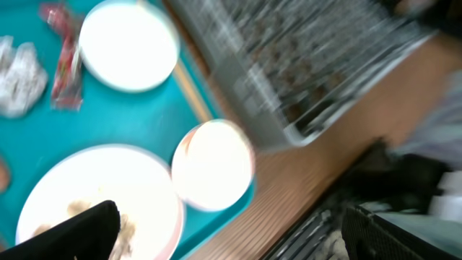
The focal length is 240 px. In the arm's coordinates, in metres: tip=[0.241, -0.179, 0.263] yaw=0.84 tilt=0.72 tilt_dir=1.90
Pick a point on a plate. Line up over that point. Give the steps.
Plate: at (128, 40)
Where the gripper would land: (158, 180)
Offset right in the image ≈ -0.052 m
Offset up in the image ≈ 0.186 m
Image right, in the arm's axes = (cos(yaw), sin(yaw)) = (cos(0.84), sin(0.84)) = (0.667, 0.745)
Image up, in the arm's axes = (-sin(yaw), cos(yaw)) = (-0.745, 0.667)
Move = offset right × image right + offset up × image up = -0.052 × (0.667, 0.745) + 0.186 × (-0.745, 0.667) = (-0.173, 0.085) m
Target = tip + move = (0.241, -0.179) + (-0.173, 0.085) = (0.068, -0.094) m
Distance to move = √((-0.173)² + 0.085²) = 0.193 m
Lined up already (within 0.02 m)? 0.193 ≥ 0.02, so no
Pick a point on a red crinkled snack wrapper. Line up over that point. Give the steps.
Red crinkled snack wrapper: at (65, 22)
Where the gripper would land: (158, 180)
Offset right in the image ≈ -0.126 m
Offset up in the image ≈ 0.195 m
Image right, in the arm's axes = (cos(yaw), sin(yaw)) = (cos(0.84), sin(0.84)) = (0.667, 0.745)
Image up, in the arm's axes = (-sin(yaw), cos(yaw)) = (-0.745, 0.667)
Move = offset right × image right + offset up × image up = -0.126 × (0.667, 0.745) + 0.195 × (-0.745, 0.667) = (-0.229, 0.036) m
Target = tip + move = (0.241, -0.179) + (-0.229, 0.036) = (0.012, -0.143) m
Distance to move = √((-0.229)² + 0.036²) = 0.232 m
Lined up already (within 0.02 m)? 0.232 ≥ 0.02, so no
